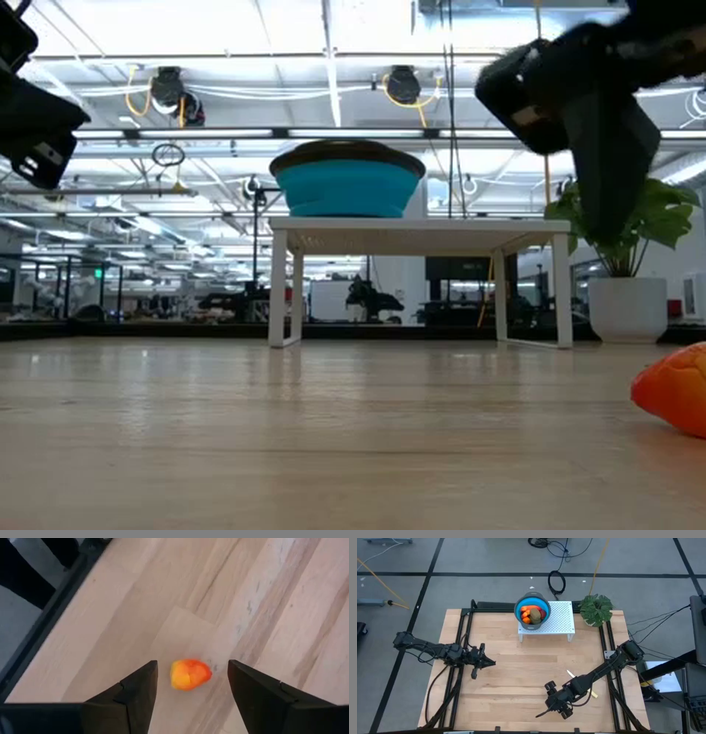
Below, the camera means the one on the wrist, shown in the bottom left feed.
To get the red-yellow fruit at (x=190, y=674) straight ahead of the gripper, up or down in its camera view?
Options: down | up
down
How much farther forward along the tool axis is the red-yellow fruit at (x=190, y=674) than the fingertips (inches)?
1.0 inches
